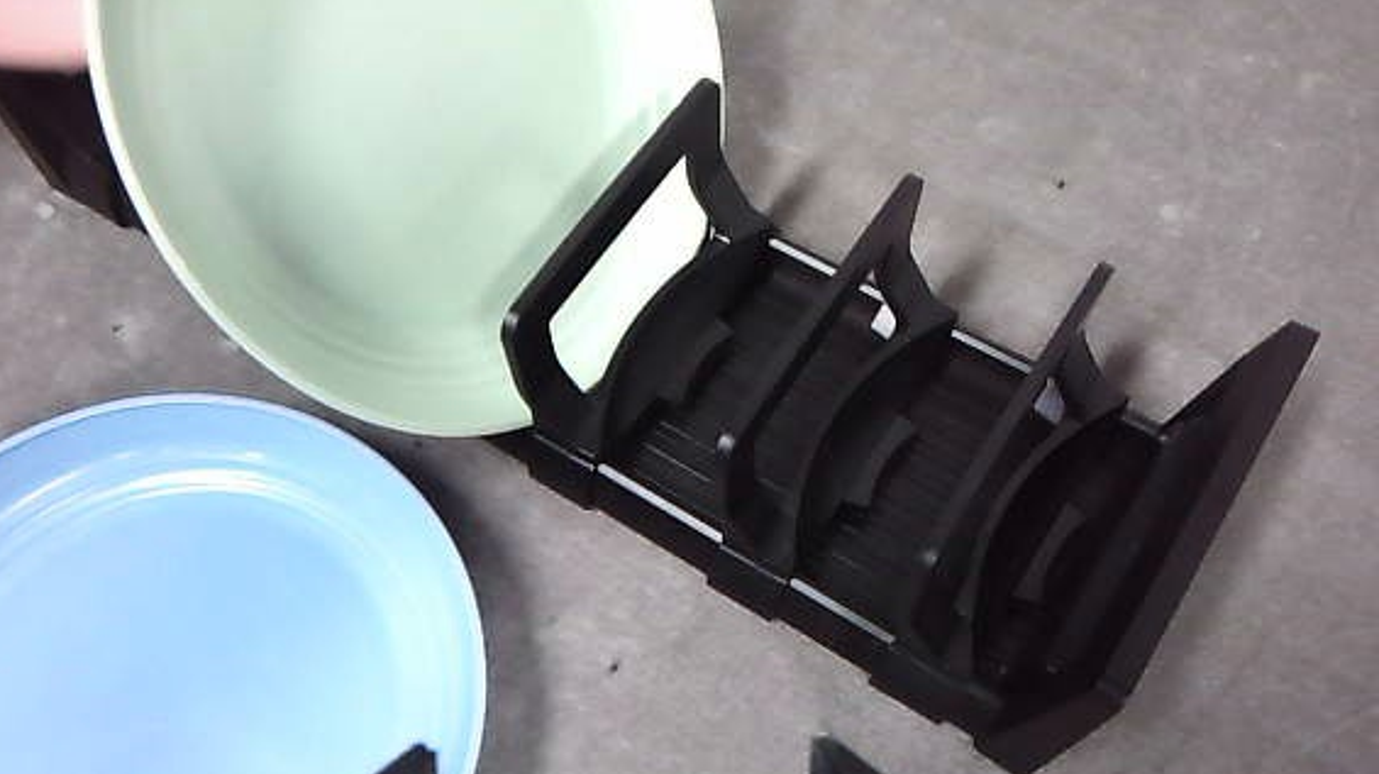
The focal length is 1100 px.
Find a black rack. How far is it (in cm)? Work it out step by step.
Location: (957, 511)
Edge pixels: (569, 236), (1194, 568)
Size in the image = sqrt((1194 - 569)^2 + (568 - 236)^2) = 708 px
Actual size ≈ 17.8 cm
Depth = focal length * actual size / size in the image = 1100 * 17.8 / 708 = 27.7 cm
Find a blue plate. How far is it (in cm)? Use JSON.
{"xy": [172, 616], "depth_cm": 34.1}
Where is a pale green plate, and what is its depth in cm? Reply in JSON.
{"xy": [362, 125], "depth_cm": 31.6}
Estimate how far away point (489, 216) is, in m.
0.345
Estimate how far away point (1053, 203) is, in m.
0.394
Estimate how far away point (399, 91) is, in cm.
32.1
